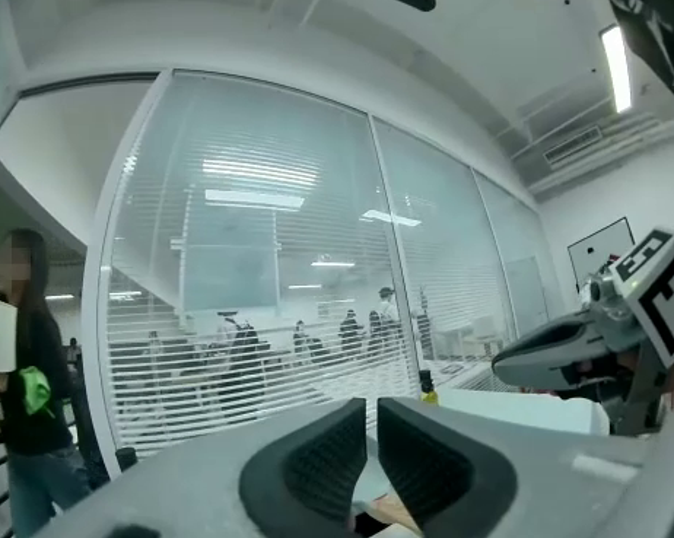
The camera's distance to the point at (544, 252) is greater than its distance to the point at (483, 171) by 0.47 m.
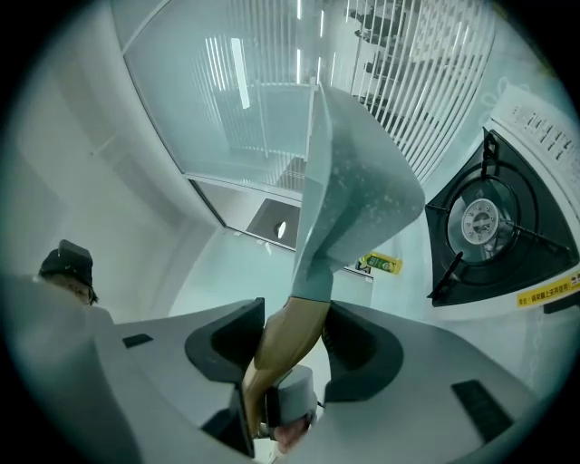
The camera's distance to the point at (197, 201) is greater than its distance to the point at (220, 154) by 0.67 m.
